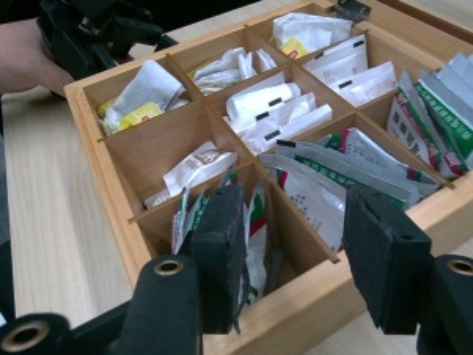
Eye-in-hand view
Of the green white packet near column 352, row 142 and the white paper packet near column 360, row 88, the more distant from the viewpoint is the white paper packet.
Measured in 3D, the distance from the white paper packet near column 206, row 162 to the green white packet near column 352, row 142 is 8.8 cm.
